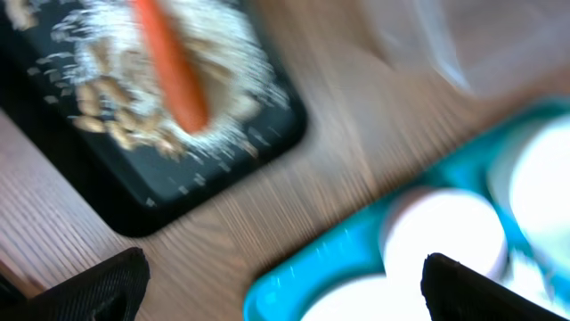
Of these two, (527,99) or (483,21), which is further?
(527,99)

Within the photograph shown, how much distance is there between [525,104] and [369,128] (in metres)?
0.167

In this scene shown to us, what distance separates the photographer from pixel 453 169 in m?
0.299

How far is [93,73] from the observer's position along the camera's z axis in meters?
0.228

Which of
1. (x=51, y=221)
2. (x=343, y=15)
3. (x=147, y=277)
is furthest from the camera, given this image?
(x=51, y=221)

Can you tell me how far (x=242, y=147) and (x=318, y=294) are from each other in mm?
192

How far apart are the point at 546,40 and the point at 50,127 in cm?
44.6

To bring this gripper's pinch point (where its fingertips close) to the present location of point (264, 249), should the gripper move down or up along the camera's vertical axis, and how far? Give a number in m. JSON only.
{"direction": "down", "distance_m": 0.059}

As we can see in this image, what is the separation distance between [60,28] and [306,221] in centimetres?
26.6

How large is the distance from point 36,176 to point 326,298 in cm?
31.0

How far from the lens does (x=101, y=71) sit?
22.8cm

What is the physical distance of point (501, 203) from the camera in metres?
0.291

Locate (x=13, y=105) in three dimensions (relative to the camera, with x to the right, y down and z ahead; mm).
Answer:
(-195, -40, 205)

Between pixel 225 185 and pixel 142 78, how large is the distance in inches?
4.53

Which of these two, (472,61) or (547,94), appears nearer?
(472,61)

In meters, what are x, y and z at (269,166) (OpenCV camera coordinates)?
(-0.016, 0.005, 0.277)

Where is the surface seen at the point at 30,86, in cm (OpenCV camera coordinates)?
(-20.0, -5.9, 22.4)

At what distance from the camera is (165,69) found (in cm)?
20.6

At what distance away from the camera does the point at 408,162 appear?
29.5 centimetres

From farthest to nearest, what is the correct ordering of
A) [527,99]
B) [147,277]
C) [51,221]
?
[527,99]
[51,221]
[147,277]

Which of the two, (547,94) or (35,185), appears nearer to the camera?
(35,185)

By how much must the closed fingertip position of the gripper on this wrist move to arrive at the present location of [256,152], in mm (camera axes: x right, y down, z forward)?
(-27, -42, 173)

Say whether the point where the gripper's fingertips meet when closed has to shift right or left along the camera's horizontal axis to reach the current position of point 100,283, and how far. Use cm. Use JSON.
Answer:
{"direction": "left", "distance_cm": 4.5}

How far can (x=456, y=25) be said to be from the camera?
25.8cm

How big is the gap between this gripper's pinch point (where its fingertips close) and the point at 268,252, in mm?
221

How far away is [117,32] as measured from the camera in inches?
8.70

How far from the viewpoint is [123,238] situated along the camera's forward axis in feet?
0.921
